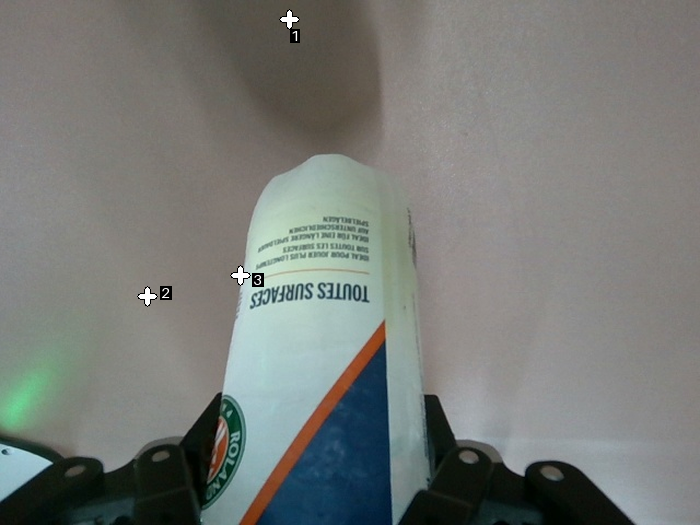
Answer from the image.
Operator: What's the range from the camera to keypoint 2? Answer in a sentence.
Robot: From the lens, keypoint 2 is about 35.1 centimeters away.
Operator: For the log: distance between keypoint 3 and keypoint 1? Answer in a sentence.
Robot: Taking depth into account, keypoint 3 and keypoint 1 are 18.5 centimeters apart.
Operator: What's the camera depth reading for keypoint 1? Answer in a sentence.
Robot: The camera depth at keypoint 1 is 20.9 centimeters.
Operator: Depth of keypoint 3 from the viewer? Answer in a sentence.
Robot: Measured from the camera, keypoint 3 is 32.8 centimeters away.
